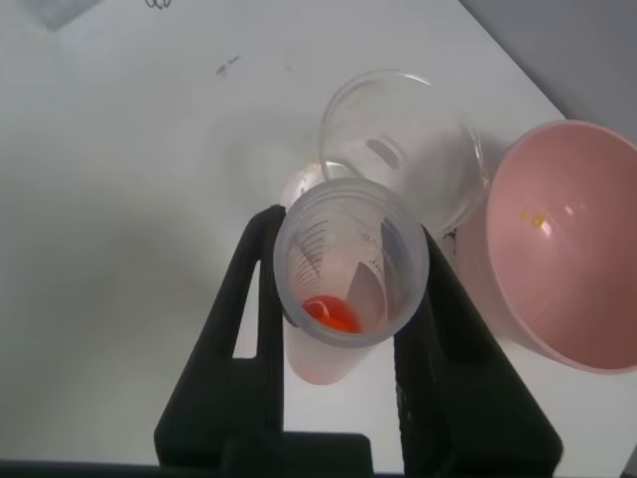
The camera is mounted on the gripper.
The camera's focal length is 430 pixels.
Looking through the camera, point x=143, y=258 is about 247 millimetres away.
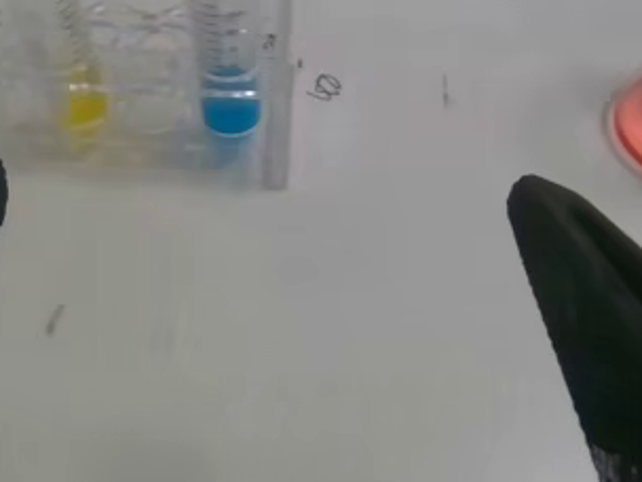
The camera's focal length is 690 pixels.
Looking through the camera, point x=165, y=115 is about 332 millimetres away.
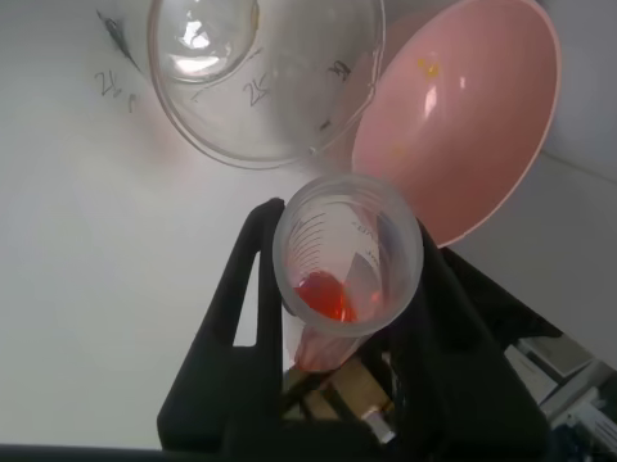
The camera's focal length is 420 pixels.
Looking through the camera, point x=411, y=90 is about 286 millimetres away.
